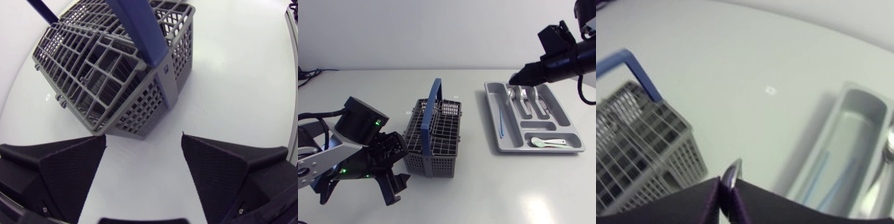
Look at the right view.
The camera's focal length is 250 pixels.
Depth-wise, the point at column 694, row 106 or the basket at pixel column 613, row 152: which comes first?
the basket at pixel column 613, row 152
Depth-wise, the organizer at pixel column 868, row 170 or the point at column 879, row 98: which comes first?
the organizer at pixel column 868, row 170
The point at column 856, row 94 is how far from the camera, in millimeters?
about 384 mm
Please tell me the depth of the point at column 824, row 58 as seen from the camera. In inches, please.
about 20.2 in
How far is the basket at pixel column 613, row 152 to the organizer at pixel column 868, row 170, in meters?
about 0.325 m
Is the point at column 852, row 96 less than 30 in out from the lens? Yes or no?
yes
